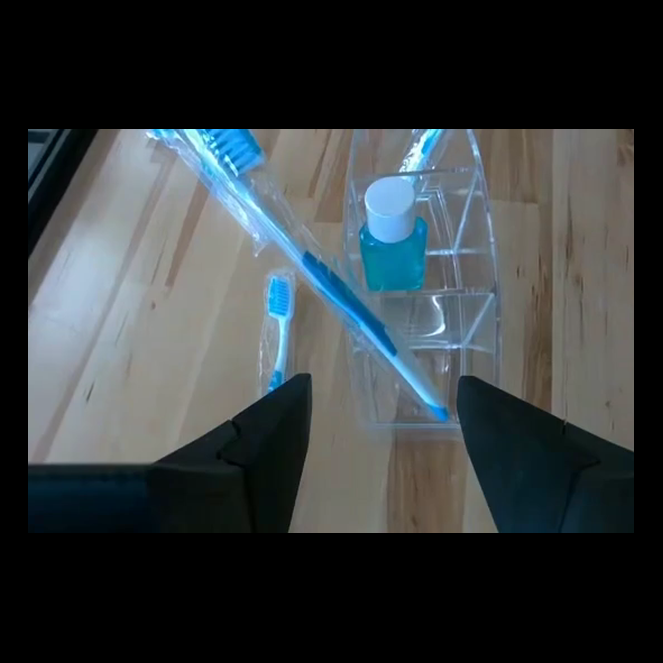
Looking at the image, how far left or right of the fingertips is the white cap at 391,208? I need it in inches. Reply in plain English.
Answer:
Just about 0.3 inches to the right.
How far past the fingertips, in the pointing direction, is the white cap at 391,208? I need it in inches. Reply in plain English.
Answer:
It's 2.8 inches.
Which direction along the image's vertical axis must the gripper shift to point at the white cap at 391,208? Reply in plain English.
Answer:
Camera frame says up.
